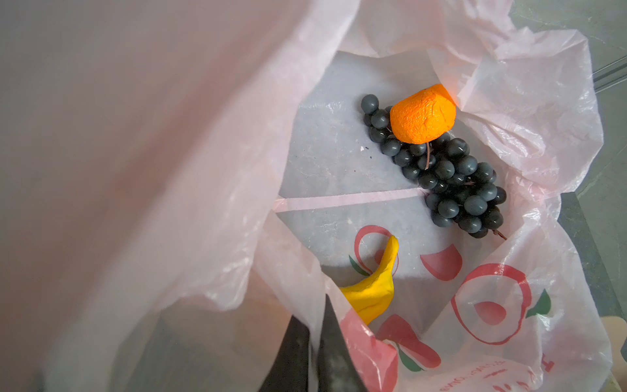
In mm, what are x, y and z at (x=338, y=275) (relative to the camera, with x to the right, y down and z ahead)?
(22, 64, 178)

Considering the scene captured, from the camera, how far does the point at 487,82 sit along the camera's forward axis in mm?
163

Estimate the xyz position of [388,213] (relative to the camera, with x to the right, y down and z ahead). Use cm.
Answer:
(7.7, 2.2, 21.9)

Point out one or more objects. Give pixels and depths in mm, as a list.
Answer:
- pale pink plastic bag (508, 85): 161 mm

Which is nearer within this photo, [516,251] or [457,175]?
[516,251]

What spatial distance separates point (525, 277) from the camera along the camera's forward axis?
17.6 cm

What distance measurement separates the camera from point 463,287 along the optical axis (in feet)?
0.60

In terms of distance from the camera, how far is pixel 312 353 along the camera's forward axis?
70 millimetres

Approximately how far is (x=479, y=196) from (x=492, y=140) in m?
0.05

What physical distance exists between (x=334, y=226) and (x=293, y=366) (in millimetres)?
134

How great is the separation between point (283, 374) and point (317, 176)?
153 mm

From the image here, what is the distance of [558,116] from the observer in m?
0.16

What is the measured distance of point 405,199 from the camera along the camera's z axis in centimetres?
23.2

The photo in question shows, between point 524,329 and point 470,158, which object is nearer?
point 524,329

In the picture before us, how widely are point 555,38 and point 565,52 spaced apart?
1.5cm

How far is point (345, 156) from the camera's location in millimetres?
221

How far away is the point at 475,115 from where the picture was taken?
0.20 m

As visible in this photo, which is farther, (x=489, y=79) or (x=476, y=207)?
(x=476, y=207)
